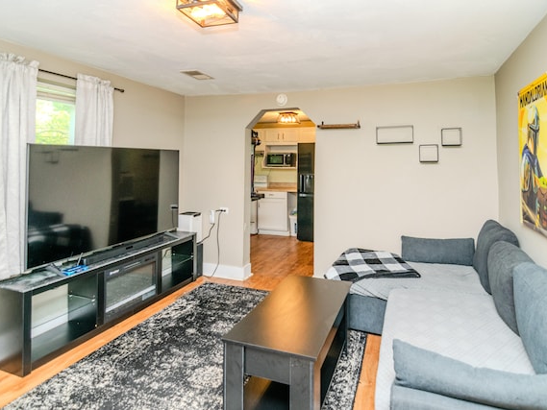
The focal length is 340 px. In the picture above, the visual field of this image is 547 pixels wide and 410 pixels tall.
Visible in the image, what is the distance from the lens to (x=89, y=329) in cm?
284

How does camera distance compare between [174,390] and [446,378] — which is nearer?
[446,378]

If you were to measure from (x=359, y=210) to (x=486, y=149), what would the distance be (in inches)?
57.4

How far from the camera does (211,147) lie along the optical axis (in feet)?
15.4

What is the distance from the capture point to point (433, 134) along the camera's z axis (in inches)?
147

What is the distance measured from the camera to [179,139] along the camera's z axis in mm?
4697

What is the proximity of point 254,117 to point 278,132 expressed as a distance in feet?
10.7

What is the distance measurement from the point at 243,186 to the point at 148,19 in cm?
255

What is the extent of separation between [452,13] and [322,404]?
2.55 meters

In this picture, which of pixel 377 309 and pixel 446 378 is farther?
pixel 377 309

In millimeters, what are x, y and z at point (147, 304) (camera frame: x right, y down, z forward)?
(-1294, 1026, 3502)

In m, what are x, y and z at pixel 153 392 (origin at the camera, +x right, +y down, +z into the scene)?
(-0.75, 1.18, 2.14)

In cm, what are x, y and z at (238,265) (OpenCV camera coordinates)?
(-47, 82, 462)

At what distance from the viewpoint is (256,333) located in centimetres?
183

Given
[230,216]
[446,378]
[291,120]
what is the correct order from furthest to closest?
[291,120]
[230,216]
[446,378]

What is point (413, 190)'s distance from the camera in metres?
3.85

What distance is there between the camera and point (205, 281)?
14.4 ft

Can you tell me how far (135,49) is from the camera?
9.33 ft

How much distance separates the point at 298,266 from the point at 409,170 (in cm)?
219

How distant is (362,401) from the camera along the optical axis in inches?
81.8

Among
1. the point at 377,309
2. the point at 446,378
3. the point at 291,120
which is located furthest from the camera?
the point at 291,120

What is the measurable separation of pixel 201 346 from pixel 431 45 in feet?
9.88

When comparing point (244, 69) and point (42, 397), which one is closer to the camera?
point (42, 397)
